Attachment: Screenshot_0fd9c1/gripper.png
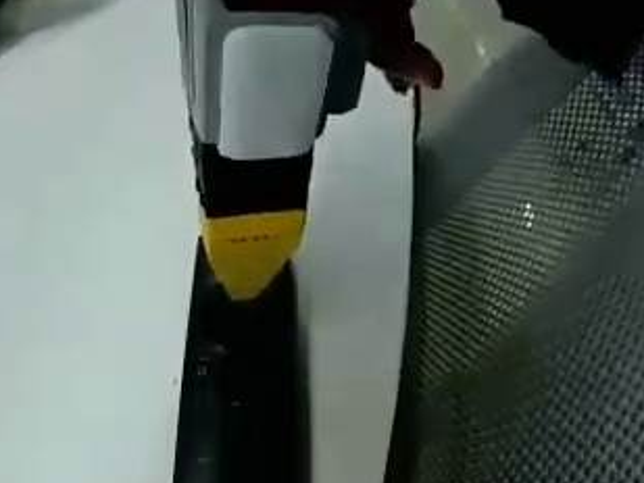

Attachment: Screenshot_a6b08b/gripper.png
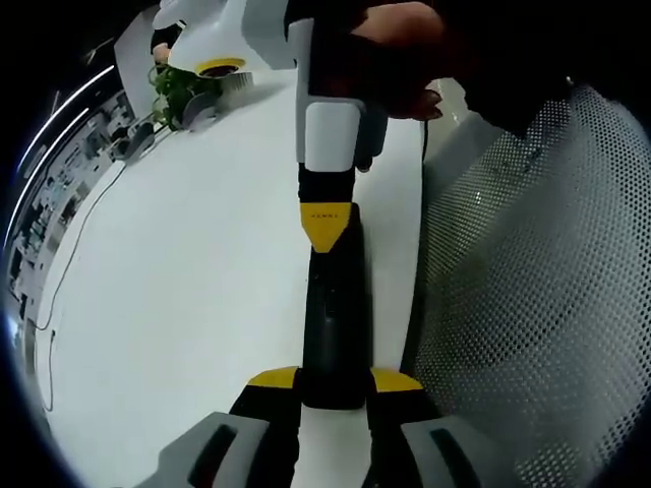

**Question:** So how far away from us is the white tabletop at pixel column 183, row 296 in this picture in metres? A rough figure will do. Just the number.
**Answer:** 0.15

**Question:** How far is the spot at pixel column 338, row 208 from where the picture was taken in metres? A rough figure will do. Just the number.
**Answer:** 0.11

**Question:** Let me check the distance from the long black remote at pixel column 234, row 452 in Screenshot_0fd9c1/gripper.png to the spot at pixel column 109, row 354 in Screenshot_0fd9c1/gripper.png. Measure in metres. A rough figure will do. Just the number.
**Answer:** 0.07

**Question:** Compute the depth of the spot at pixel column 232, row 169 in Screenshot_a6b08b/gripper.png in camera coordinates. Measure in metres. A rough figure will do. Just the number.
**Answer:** 0.24

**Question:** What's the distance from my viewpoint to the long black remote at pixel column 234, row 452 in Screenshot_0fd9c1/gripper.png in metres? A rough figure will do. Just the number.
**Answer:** 0.12

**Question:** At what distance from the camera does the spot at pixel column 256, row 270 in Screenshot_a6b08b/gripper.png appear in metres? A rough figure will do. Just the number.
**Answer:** 0.16

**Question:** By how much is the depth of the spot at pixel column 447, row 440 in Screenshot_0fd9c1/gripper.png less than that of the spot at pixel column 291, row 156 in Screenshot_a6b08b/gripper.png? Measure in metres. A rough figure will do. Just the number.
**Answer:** 0.10

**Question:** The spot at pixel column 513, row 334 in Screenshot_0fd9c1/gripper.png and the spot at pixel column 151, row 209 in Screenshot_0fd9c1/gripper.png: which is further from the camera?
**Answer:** spot at pixel column 151, row 209 in Screenshot_0fd9c1/gripper.png

